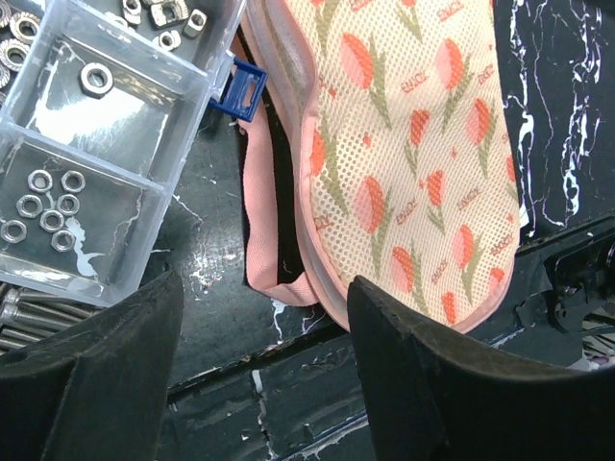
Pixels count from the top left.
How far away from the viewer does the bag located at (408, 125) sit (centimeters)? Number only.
24.3
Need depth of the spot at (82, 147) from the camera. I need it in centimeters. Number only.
18.2
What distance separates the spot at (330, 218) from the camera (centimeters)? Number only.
21.7
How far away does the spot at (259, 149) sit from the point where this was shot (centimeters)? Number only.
22.9
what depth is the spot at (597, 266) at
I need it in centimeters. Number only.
42.4
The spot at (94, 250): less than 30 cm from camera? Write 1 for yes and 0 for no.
1
